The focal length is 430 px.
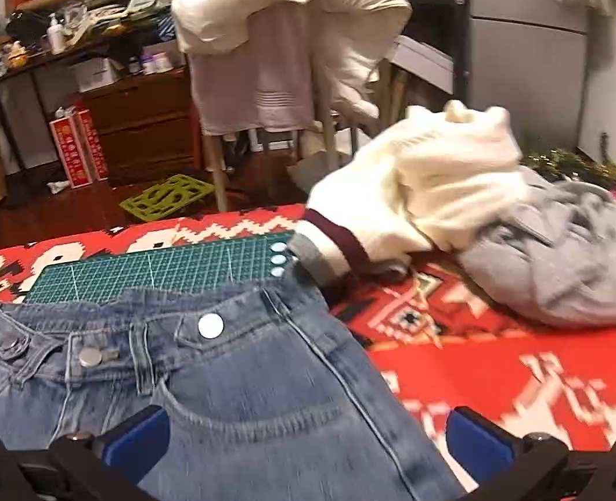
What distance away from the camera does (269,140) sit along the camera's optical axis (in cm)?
189.6

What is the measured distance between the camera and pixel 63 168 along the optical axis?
214.9 centimetres

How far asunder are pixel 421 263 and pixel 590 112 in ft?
5.548

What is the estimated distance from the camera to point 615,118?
132.3cm

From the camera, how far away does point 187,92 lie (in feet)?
5.479

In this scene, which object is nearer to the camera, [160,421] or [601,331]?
[160,421]

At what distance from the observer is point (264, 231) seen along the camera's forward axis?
41.9 cm

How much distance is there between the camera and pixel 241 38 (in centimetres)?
87.1

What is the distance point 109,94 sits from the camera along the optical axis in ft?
5.500

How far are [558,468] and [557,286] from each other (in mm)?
216

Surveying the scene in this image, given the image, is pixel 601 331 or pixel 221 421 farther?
pixel 601 331

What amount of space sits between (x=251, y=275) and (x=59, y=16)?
1.970 meters

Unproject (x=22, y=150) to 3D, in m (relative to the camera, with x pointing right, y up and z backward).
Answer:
(-1.705, 0.661, -2.153)

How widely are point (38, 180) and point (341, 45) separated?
196.9cm

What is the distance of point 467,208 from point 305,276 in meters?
0.128

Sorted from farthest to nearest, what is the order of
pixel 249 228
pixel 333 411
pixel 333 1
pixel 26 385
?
1. pixel 333 1
2. pixel 249 228
3. pixel 26 385
4. pixel 333 411

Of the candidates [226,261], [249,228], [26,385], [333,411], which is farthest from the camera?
[249,228]

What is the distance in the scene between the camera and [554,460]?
0.067m

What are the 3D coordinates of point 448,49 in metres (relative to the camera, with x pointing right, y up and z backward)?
(0.541, 0.799, -1.504)

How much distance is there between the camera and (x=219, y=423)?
22.5cm

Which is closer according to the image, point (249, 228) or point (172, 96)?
point (249, 228)

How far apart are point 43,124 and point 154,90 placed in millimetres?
972

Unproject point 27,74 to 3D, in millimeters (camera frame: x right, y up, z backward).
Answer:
(-1542, 1036, -1897)
